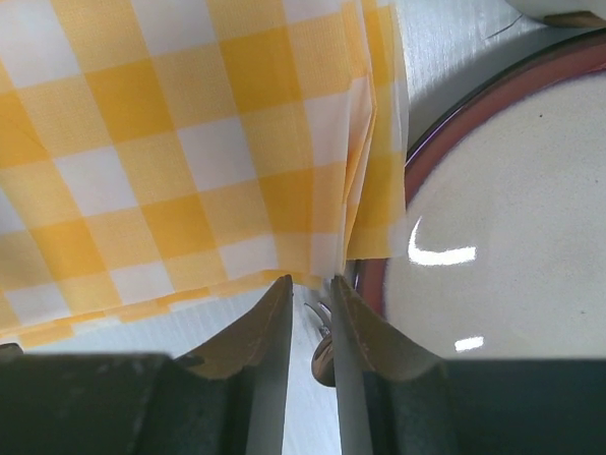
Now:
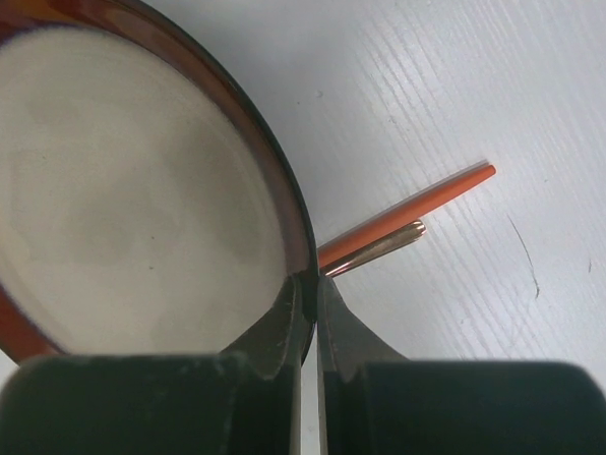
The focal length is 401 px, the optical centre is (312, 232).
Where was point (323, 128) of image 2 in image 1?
out of view
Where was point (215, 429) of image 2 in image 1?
on the gripper
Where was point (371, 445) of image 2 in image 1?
on the gripper
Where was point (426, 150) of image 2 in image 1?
out of view
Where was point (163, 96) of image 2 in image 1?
out of view
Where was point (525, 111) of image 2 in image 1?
out of view
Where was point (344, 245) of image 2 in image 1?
out of view
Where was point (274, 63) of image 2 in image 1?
out of view
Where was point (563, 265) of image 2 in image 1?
out of view
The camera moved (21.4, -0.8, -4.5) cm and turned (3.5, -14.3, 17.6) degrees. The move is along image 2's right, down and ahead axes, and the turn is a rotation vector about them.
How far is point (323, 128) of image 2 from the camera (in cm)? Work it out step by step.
Match in image 1: out of view, so can't triangulate
Depth by eye ≈ 17.9 cm
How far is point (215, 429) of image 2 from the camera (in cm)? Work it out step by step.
Match in image 1: it moves with the camera, so can't triangulate
Depth by eye ≈ 3.2 cm
